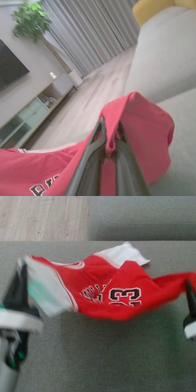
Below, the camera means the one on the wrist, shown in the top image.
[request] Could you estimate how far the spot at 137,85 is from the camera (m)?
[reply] 0.610 metres
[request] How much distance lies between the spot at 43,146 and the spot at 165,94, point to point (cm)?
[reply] 170.5 centimetres
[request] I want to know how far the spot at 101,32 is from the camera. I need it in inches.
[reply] 137.5 inches
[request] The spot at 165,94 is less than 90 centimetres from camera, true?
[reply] yes
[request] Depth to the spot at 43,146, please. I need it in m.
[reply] 1.797 metres
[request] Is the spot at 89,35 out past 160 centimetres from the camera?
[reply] yes
